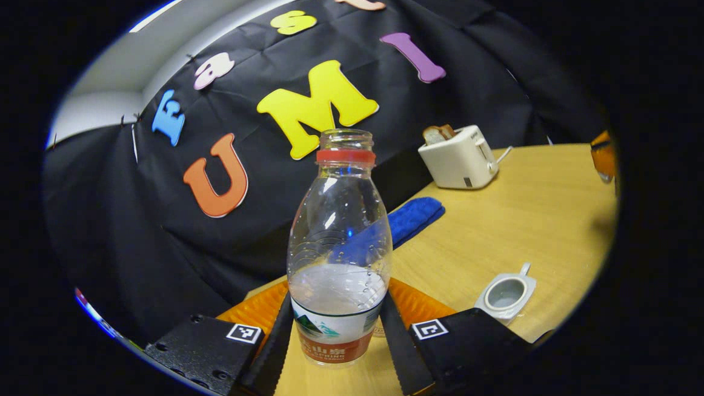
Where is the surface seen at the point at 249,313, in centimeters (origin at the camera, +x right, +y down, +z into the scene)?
(-5.5, 7.3, 7.6)

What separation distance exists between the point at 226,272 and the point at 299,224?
2.395 feet

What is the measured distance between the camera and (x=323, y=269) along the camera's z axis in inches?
3.30

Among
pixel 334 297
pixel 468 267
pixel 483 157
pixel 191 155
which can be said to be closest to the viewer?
pixel 334 297

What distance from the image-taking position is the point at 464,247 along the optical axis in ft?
0.97

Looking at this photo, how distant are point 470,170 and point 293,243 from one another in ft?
1.54

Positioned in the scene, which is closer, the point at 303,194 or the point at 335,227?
the point at 335,227

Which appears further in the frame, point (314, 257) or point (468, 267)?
point (468, 267)

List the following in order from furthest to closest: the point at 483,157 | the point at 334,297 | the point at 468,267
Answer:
the point at 483,157
the point at 468,267
the point at 334,297

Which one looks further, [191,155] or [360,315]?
[191,155]

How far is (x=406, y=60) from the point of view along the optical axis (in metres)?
0.50

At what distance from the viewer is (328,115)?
1.833 ft

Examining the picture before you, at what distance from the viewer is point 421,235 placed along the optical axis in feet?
1.40

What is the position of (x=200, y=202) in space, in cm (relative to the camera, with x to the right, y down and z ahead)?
(-54.8, 1.9, 54.1)

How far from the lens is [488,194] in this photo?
393 mm

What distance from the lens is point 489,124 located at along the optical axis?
534 mm

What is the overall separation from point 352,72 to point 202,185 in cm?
71.0

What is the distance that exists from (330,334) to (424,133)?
0.59m

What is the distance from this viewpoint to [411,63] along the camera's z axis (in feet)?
1.65

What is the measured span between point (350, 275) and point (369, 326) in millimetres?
51

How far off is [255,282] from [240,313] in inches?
26.78

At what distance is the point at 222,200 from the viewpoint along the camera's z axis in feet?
1.83

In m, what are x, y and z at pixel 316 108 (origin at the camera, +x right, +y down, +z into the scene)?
(-0.110, -0.330, 0.553)
